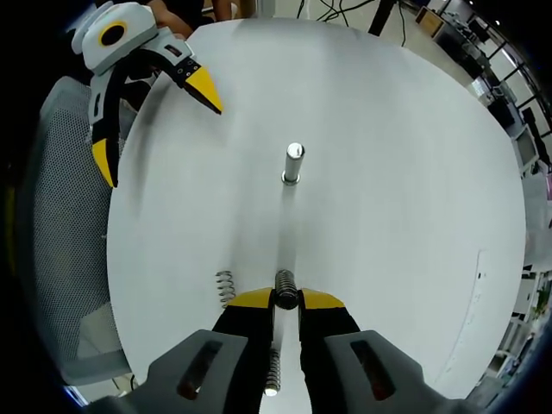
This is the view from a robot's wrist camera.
[request] is the camera less than 30 centimetres away from pixel (309, 266)
[reply] Yep.
[request] Can you tell how far pixel (365, 235) is from the camera? Give it in cm. Round it. Just the number.
[reply] 16
[request] Quick check: how far is pixel (287, 113) from pixel (260, 171)? Give it in cm. Round it. Just the number.
[reply] 7
[request] Can you estimate how far pixel (162, 300) is from pixel (200, 110)? Give it in cm. Round it. Just the number.
[reply] 22
[request] Could you estimate how far pixel (287, 113) is from the camera? Give it in cm. Round it. Just the number.
[reply] 18
[request] Going by depth from the camera, is pixel (162, 300) the nearer one relative to pixel (200, 110)?
[reply] Yep.
[request] How far away does pixel (260, 171) sit from the point where this was shot? Give it in cm. Round it. Just the number.
[reply] 17
[request] the depth at pixel (343, 128)? Give it in cm. Round it. Just the number.
[reply] 18
